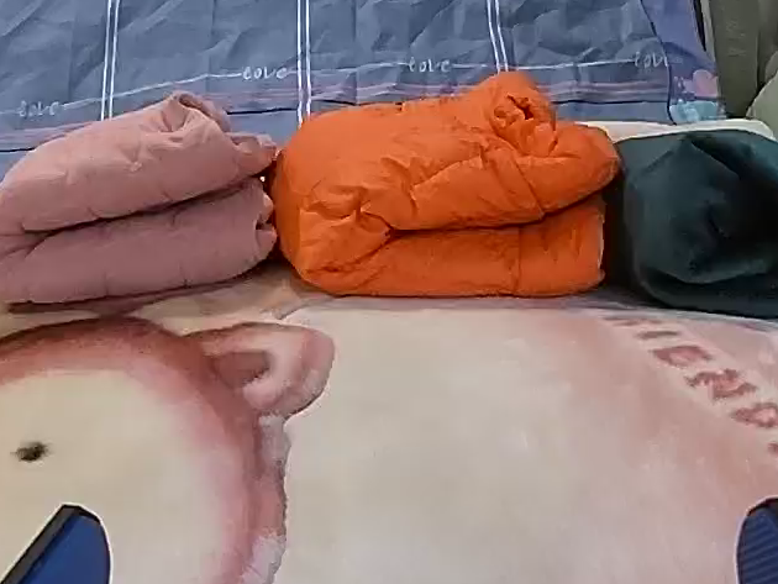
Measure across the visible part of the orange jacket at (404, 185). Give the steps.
Actual span: about 24.5 cm
Edges: (268, 187), (610, 183)
Apparent span = sqrt((610 - 268)^2 + (187 - 183)^2) = 342 px
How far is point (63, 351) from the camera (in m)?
0.44
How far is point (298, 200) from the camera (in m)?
0.51
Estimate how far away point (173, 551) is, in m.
0.31
